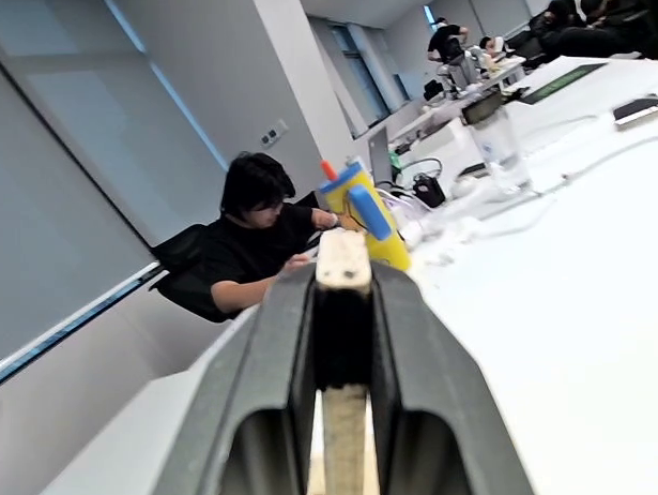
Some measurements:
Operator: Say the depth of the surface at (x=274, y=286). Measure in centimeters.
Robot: 7.8 cm or so.
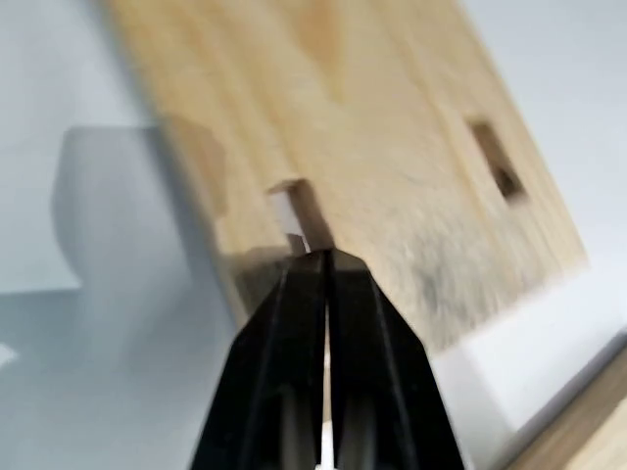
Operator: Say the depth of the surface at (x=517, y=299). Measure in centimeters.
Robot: 13.0 cm or so.
